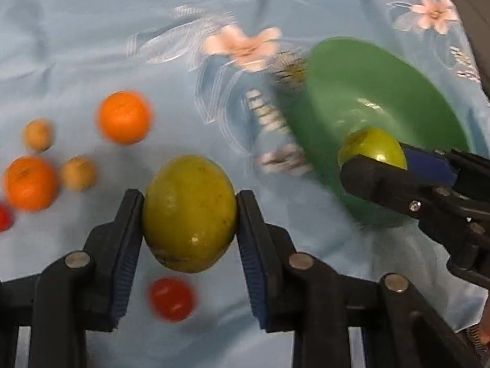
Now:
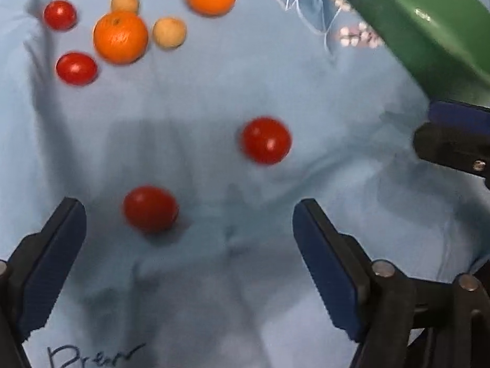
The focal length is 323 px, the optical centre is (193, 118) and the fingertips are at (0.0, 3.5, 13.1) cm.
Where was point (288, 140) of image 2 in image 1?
[195, 299]
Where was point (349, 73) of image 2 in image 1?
[271, 204]
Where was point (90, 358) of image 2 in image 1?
out of view
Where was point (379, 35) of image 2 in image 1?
[307, 158]
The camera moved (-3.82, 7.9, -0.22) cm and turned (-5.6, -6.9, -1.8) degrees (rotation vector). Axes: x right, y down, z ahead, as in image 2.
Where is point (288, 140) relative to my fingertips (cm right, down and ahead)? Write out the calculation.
Same point in image 1: (195, 299)
Lens distortion: too large to triangulate
Depth ≈ 18.0 cm
Right of the camera ≈ 5.5 cm
Down from the camera ≈ 1.3 cm
Offset = (right, down, depth) - fingertips = (5.5, 1.3, 18.0) - (0.0, 3.5, 13.1) = (5.5, -2.2, 4.9) cm
If I closed now, would that point be between the fingertips? no
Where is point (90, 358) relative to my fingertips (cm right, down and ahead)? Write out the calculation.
Same point in image 1: out of view, so can't triangulate
Depth ≈ 11.6 cm
Right of the camera ≈ -4.9 cm
Down from the camera ≈ 11.4 cm
Offset = (right, down, depth) - fingertips = (-4.9, 11.4, 11.6) - (0.0, 3.5, 13.1) = (-4.9, 7.9, -1.5) cm
If I closed now, would that point be between the fingertips? no
